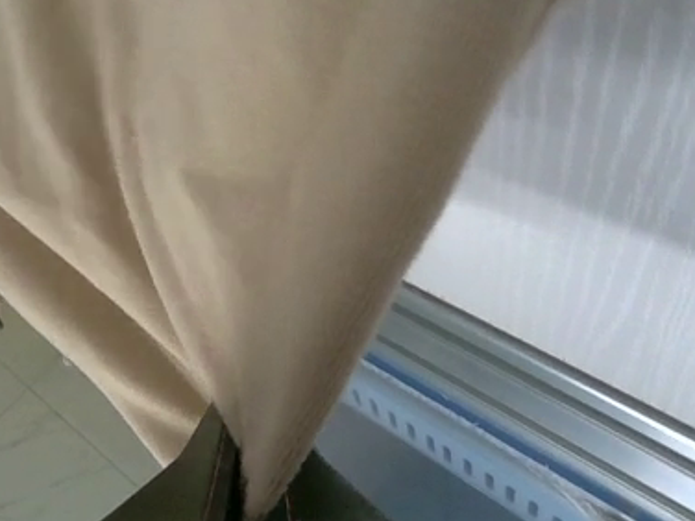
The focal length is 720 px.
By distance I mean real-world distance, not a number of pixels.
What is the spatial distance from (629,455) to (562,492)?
2.11 inches

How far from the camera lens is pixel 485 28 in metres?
0.119

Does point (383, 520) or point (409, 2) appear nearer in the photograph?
point (383, 520)

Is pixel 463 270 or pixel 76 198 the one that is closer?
pixel 76 198

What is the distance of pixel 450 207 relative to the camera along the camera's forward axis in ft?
0.692

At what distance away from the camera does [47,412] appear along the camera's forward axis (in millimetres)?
2934

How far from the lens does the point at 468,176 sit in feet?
0.644

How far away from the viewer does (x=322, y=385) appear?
115mm

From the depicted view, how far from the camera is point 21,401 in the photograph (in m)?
2.987

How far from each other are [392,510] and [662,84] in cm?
37.4

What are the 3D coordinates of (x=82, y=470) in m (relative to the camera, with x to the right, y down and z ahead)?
(-1.072, 0.847, 2.756)

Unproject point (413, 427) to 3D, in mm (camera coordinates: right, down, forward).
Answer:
(30, 78, 337)

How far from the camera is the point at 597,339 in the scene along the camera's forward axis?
209 millimetres

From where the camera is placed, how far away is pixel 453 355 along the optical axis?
268mm

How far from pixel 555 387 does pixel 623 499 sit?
0.180ft

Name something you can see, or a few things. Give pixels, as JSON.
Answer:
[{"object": "tan cloth", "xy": [204, 113]}]

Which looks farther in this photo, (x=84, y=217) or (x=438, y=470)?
(x=438, y=470)

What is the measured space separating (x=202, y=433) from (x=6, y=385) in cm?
334.4
